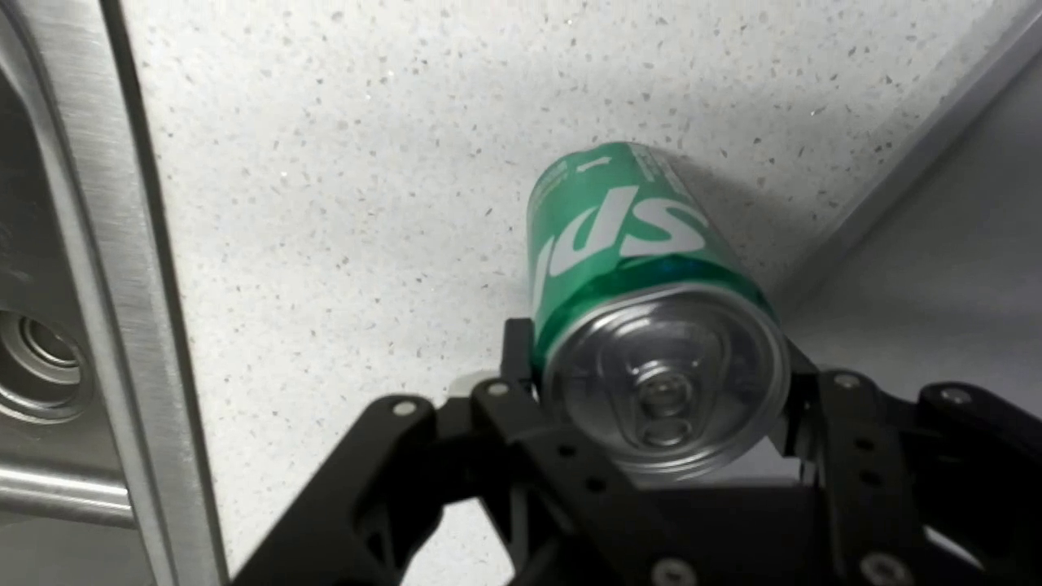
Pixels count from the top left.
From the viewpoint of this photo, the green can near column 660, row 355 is 13.3 cm away.
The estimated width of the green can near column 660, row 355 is 5.6 cm.
